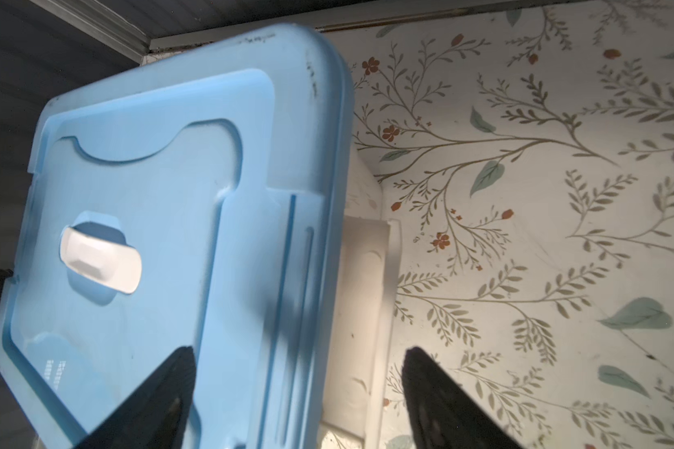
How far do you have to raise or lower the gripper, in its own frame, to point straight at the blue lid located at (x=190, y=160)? Up: 0.043 m
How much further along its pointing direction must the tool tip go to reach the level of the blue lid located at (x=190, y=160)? Approximately 0.075 m
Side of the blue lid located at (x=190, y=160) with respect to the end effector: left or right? Left
